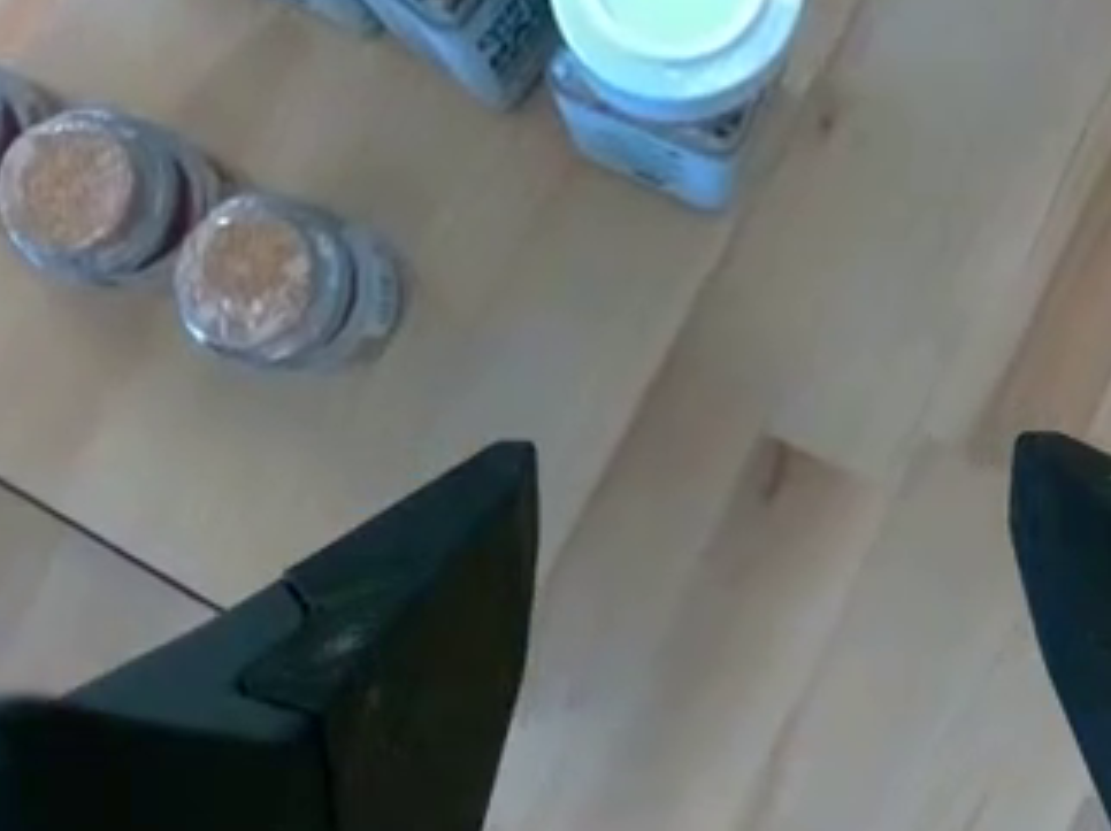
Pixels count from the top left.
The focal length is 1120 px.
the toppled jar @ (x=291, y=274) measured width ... 3.6 cm
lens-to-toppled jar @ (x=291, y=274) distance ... 24.1 cm
